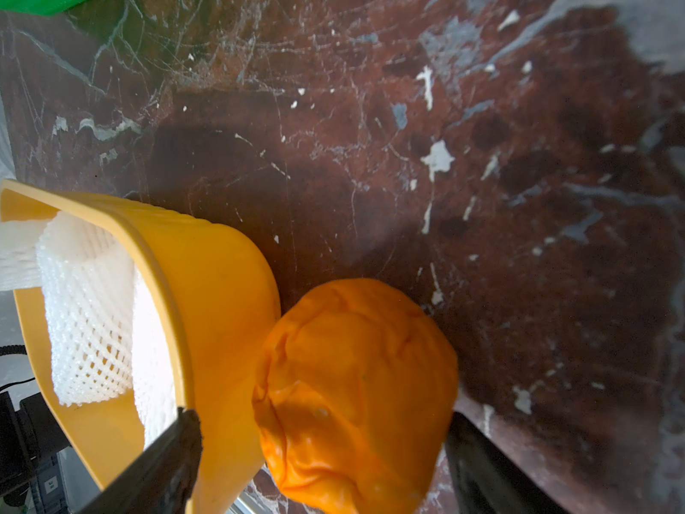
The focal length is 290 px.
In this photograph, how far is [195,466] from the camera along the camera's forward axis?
0.088 m

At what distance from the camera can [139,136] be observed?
19.6 cm

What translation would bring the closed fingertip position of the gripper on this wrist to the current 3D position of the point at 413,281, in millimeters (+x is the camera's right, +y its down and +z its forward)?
(34, -42, 20)

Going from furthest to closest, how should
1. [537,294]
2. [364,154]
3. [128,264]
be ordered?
[128,264] > [364,154] > [537,294]

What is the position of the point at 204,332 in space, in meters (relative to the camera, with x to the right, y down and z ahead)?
(-0.050, 0.025, 0.099)

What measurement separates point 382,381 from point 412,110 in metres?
0.084

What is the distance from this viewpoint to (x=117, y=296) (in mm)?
159

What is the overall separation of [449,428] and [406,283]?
0.047 metres

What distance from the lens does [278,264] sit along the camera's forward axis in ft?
0.485

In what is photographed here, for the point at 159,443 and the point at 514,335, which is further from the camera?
the point at 514,335

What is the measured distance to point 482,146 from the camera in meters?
0.096

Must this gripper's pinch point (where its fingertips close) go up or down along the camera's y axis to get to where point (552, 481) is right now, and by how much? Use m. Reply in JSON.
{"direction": "down", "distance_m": 0.018}

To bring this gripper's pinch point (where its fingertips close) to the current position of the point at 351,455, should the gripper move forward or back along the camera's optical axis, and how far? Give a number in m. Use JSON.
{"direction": "back", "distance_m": 0.020}

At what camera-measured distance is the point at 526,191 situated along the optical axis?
92 millimetres

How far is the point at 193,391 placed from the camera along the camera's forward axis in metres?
0.093

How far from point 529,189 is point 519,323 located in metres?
0.039

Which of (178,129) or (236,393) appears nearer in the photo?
(236,393)

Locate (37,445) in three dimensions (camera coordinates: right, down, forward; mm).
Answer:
(-302, 174, 259)

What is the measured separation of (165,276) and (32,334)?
23.8 cm

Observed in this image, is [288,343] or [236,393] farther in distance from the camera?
[236,393]

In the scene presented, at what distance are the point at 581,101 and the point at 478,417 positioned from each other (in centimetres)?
9.9

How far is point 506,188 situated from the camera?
9.4cm

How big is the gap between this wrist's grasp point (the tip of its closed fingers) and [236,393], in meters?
0.040

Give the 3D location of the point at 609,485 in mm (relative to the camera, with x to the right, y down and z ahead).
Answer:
(80, 65, 94)

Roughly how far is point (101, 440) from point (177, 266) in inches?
6.81

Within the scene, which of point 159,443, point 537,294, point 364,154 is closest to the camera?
point 159,443

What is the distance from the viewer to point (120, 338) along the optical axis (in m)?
0.175
